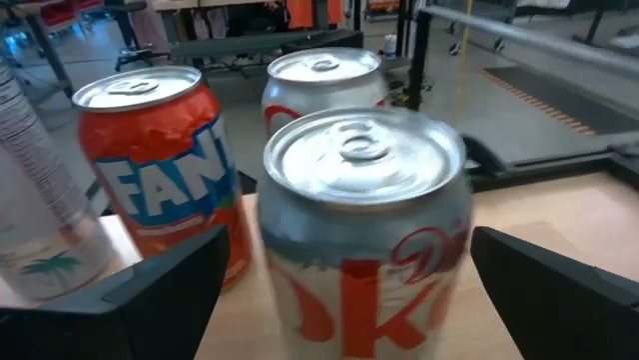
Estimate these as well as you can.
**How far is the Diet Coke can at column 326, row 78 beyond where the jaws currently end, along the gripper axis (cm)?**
5.4

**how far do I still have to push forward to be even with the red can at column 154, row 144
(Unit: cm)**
3.8

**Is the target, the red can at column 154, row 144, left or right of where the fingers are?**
left

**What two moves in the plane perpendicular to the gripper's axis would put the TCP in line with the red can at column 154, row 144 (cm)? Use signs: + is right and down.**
[-8.2, -2.4]

